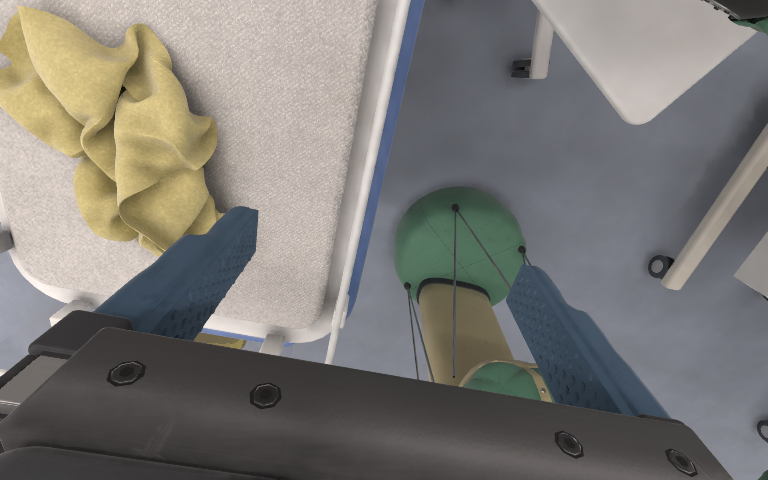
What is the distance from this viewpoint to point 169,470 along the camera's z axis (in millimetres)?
44

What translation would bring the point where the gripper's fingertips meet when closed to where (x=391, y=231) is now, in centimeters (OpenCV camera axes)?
(3.0, -4.5, 141.3)

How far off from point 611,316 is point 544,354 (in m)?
1.977

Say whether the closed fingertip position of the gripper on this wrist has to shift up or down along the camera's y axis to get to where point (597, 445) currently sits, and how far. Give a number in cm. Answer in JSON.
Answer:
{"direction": "down", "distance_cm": 2.7}

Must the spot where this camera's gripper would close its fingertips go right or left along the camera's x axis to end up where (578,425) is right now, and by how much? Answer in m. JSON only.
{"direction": "right", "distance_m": 0.032}

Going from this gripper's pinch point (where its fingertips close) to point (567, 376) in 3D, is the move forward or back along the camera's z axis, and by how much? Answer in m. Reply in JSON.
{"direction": "back", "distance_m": 0.043}

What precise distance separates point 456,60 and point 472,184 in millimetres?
466

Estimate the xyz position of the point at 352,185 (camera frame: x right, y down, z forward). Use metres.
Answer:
(-0.050, -0.087, 0.570)

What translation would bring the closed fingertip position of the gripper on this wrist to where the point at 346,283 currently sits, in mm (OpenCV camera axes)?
(-49, 46, 292)

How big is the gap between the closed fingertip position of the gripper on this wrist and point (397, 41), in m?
0.257

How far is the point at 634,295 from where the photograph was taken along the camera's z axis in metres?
1.701

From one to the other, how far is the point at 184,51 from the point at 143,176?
0.169m

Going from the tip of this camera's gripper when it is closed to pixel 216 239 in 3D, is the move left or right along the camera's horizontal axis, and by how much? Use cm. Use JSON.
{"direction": "left", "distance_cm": 5.6}

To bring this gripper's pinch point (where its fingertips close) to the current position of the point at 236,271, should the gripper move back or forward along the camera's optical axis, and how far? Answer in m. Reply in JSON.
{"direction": "back", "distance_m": 0.023}

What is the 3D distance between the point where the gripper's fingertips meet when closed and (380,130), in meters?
0.242

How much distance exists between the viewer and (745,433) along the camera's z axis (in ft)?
6.994

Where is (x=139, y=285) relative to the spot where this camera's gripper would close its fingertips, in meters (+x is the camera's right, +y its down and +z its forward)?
(-0.063, 0.004, -0.064)

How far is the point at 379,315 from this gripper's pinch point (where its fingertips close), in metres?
1.658

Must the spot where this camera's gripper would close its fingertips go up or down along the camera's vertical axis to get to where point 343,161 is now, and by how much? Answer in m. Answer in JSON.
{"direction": "up", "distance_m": 0.122}

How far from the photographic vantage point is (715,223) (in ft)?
4.461
